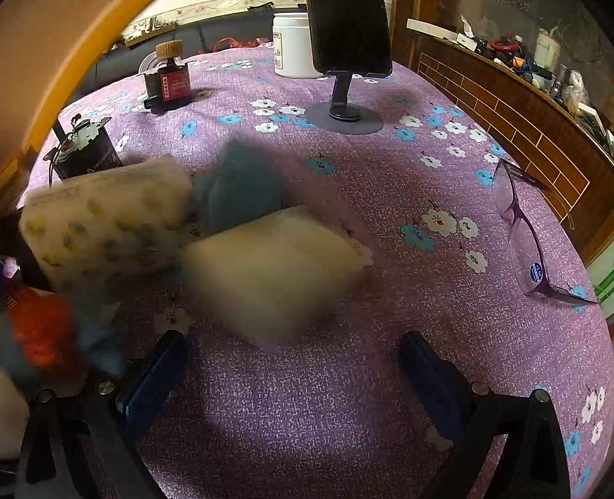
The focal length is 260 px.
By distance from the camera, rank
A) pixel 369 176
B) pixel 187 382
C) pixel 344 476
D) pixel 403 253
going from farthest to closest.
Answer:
1. pixel 369 176
2. pixel 403 253
3. pixel 187 382
4. pixel 344 476

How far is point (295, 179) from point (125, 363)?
154 mm

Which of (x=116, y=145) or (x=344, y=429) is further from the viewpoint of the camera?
(x=116, y=145)

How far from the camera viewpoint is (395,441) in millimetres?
82

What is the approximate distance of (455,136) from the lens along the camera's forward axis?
228 mm

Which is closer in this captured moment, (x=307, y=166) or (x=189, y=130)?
(x=307, y=166)

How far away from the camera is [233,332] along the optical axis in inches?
4.34

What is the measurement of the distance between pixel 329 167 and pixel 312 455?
0.582 feet

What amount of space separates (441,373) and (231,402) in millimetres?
83

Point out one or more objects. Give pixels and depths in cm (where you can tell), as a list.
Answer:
- teal cushion (237,182)
- phone stand (344,113): 23.7 cm
- patterned pillow (107,224)
- dark bottle (170,82): 22.2 cm
- tablecloth (380,220): 15.5 cm
- cream pillow (275,266)

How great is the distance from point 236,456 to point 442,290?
13.0cm

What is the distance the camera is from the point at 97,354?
0.09 metres

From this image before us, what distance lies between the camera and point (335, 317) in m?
0.12

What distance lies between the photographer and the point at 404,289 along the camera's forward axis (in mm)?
127

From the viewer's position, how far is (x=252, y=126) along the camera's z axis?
0.718ft

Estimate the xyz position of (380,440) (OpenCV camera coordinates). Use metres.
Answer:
(0.032, 0.079, 0.082)

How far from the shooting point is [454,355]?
10.5cm

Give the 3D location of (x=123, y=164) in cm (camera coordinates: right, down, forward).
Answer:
(-17.2, -8.3, 18.8)
